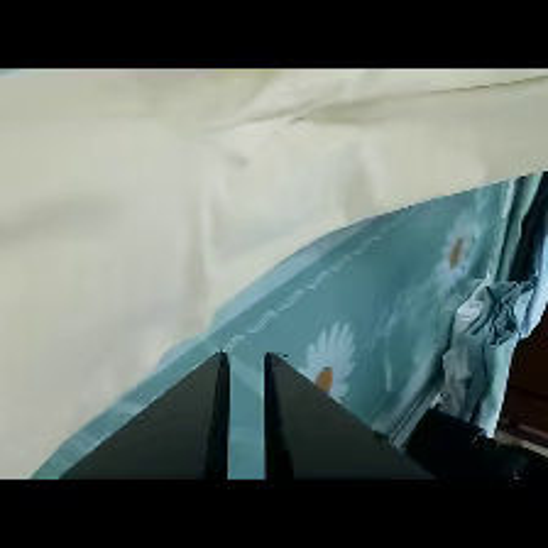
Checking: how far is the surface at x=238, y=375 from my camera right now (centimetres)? 39.3 centimetres from the camera.
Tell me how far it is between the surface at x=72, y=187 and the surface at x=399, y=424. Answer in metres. Approximately 0.573 metres.
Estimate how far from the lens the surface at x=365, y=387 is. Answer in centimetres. Roughly 59.1 centimetres.
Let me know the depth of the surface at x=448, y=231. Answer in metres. Estimated at 0.653 metres.
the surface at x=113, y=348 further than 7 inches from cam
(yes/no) yes
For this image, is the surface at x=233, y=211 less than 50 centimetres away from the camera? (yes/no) yes
